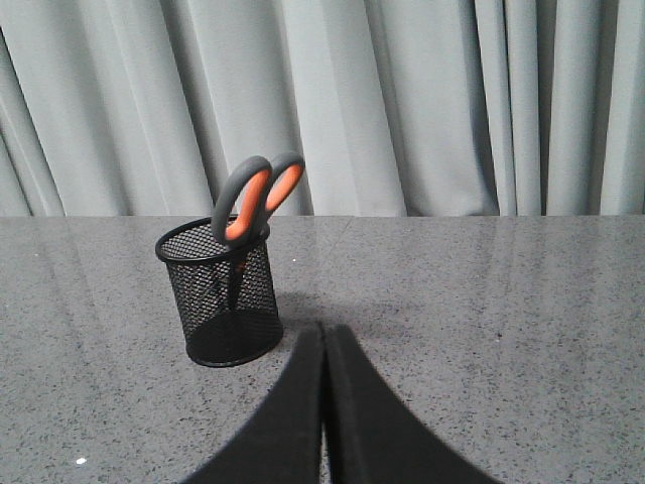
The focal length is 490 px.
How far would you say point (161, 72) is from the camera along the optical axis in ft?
2.194

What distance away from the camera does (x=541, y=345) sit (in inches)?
14.66

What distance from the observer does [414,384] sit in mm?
347

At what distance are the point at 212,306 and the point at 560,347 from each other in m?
0.261

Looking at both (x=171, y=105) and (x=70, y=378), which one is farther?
(x=171, y=105)

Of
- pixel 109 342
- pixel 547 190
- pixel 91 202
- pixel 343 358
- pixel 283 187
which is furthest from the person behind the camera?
pixel 91 202

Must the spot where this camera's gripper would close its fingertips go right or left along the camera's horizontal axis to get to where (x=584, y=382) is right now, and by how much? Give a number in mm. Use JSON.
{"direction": "right", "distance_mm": 171}

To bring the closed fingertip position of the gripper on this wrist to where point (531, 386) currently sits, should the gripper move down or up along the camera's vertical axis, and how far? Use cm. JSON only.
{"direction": "down", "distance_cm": 7.2}

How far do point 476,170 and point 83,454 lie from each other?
0.520 metres

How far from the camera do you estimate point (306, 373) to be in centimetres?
9.0

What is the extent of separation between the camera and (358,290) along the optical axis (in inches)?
18.86

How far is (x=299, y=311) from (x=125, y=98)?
1.536 feet

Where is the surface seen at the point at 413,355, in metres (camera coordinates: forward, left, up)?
(0.377, -0.067, -0.094)

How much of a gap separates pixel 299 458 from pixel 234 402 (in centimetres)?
30.6

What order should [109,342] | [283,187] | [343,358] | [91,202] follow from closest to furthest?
[343,358] → [283,187] → [109,342] → [91,202]

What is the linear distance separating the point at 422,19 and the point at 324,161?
0.209 metres

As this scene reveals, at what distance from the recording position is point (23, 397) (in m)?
0.384

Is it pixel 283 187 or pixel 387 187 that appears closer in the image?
pixel 283 187

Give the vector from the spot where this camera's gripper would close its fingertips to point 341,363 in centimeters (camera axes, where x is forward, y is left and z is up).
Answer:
(-2.4, -0.2, 0.7)

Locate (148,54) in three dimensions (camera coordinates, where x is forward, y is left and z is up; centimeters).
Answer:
(65.9, 23.5, 23.4)

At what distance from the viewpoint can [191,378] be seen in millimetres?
382

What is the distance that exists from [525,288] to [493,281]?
29mm

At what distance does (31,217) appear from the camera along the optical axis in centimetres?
82.7

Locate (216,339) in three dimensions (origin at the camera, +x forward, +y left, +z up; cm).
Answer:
(38.7, 8.6, -8.4)

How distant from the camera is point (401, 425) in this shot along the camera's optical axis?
74 millimetres

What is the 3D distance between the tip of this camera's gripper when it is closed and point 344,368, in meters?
0.027

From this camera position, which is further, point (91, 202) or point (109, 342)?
point (91, 202)
